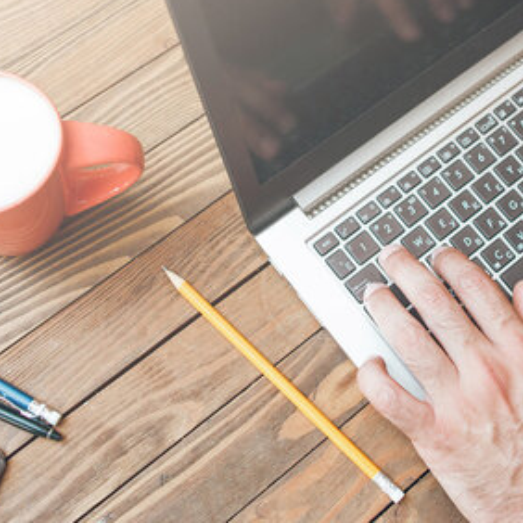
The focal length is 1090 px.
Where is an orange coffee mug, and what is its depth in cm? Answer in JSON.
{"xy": [6, 160], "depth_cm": 55.0}
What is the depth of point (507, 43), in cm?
66.1
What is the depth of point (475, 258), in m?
0.61
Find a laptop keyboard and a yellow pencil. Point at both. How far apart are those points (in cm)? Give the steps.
Laptop keyboard: pixel (516, 171), depth ≈ 62.9 cm
Yellow pencil: pixel (286, 386), depth ≈ 59.8 cm
Offset across the image ≈ 17.6 cm
Depth offset = 62.9 − 59.8 = 3.1 cm
Straight-line distance = √(offset across the image² + depth offset²) = √(17.6² + 3.1²) = 17.9 cm
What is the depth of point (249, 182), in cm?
57.7
